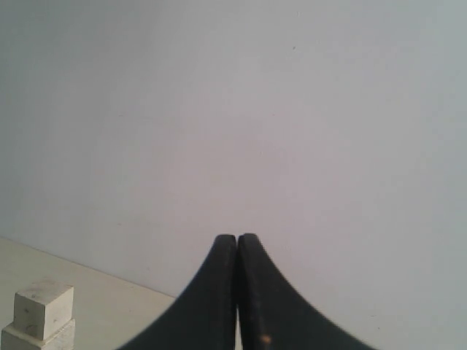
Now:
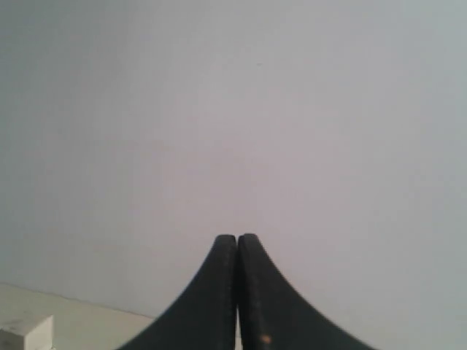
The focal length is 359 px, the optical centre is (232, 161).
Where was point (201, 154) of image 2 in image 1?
[231, 137]
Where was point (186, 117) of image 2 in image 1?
[218, 98]
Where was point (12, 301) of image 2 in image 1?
[33, 266]
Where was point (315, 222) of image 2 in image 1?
[343, 217]
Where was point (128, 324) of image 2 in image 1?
[144, 300]
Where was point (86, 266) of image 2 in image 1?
[107, 239]
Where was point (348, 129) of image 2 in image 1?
[389, 123]
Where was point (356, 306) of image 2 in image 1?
[378, 308]
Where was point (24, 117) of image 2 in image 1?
[57, 85]
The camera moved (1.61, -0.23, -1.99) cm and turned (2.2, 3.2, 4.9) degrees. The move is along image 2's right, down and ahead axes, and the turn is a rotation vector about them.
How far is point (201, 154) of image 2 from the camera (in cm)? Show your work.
In image 1: (231, 137)
Lens distortion: small
With the camera's turn undone = (231, 137) rotated by (-2.2, -3.2, -4.9) degrees = (210, 152)
Shift in x = 210 − 201 = 9 px, too small to triangulate
Depth ≈ 69.1 cm
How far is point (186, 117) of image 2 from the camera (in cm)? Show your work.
In image 1: (218, 98)
Lens distortion: small
With the camera's turn undone = (218, 98) rotated by (-2.2, -3.2, -4.9) degrees = (193, 114)
Shift in x = 193 − 186 = 7 px, too small to triangulate
Depth ≈ 68.7 cm
